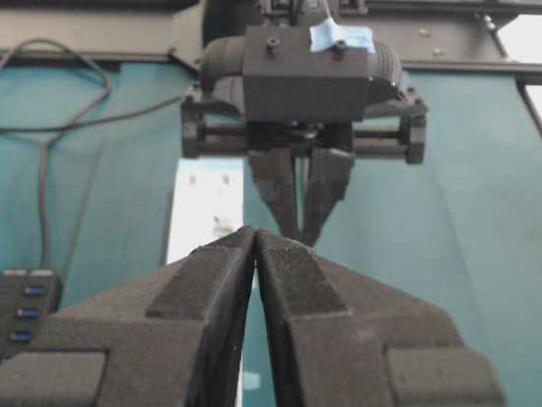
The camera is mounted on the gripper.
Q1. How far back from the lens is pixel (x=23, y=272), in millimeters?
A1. 499 mm.

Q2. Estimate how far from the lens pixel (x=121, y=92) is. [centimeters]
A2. Approximately 68.8 cm.

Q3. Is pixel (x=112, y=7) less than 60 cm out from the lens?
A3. No

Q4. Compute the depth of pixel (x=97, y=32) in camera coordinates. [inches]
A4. Roughly 30.5 in from the viewpoint.

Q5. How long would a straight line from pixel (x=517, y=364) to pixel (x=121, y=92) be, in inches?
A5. About 18.9 in.

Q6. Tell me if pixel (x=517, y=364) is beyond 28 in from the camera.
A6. No

